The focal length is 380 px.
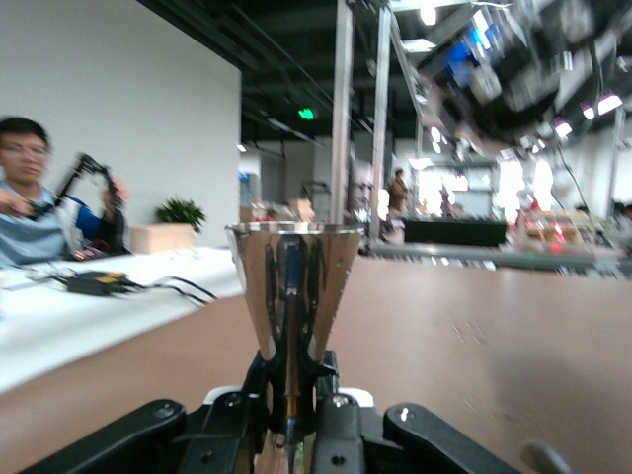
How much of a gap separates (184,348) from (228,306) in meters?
0.206

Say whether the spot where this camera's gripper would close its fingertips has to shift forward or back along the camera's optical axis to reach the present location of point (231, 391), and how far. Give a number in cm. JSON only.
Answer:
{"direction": "back", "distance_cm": 4.0}

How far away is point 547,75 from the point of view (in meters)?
0.306

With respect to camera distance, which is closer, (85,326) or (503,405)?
(503,405)

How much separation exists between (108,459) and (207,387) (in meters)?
0.322

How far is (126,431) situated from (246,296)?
1.90 inches

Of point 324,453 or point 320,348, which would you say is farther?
point 320,348

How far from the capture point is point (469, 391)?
404 millimetres

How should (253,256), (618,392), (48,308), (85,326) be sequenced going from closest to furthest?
(253,256), (618,392), (85,326), (48,308)

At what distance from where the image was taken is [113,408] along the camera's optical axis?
34.7 centimetres

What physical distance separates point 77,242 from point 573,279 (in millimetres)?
1724

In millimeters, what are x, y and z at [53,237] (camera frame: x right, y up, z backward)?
(-1010, 14, -1444)

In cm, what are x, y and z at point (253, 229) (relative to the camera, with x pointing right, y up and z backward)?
(-1.9, 0.3, -11.4)

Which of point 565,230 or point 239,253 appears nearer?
point 239,253

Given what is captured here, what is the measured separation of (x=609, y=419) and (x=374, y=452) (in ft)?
1.232

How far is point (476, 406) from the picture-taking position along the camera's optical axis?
374mm

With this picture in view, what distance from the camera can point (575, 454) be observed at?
30.5cm

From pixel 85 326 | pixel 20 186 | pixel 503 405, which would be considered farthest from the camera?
pixel 20 186

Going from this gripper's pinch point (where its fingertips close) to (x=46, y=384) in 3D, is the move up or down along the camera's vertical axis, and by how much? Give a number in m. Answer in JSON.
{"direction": "down", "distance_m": 0.083}

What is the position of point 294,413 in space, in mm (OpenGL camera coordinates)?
(-8, -57, -126)

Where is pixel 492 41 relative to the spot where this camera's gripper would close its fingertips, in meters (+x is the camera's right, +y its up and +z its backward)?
(0.148, 0.221, -0.138)

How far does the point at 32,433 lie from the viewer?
307 mm

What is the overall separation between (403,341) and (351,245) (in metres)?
0.466

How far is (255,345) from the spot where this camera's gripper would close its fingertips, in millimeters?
367

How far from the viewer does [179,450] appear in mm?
106

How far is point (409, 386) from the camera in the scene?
1.343 feet

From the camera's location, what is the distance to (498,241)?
1.859 m
